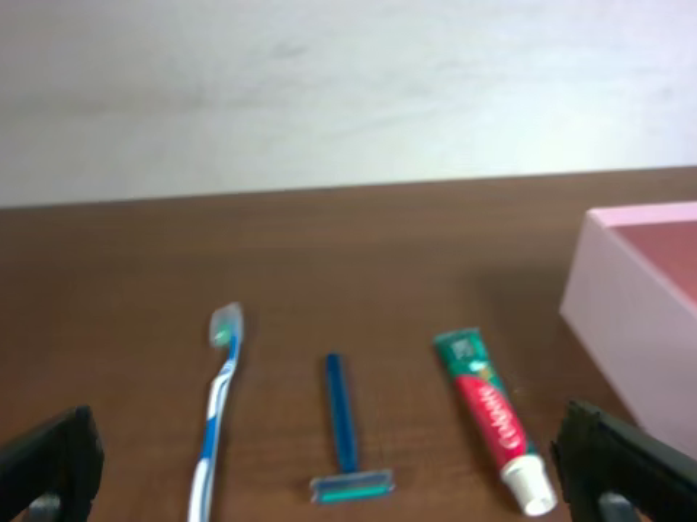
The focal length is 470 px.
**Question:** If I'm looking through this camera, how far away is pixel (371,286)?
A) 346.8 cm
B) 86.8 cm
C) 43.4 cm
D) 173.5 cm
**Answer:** C) 43.4 cm

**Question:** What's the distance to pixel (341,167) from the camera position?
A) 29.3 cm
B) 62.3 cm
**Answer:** B) 62.3 cm

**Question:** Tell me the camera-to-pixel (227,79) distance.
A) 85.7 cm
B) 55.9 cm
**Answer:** B) 55.9 cm

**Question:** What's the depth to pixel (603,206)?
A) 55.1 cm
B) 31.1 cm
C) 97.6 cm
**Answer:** A) 55.1 cm

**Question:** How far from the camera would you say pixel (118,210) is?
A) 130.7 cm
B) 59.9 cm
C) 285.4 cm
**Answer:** B) 59.9 cm

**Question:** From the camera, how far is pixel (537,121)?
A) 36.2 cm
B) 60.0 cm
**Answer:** B) 60.0 cm

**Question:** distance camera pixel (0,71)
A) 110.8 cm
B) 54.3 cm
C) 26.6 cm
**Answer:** B) 54.3 cm

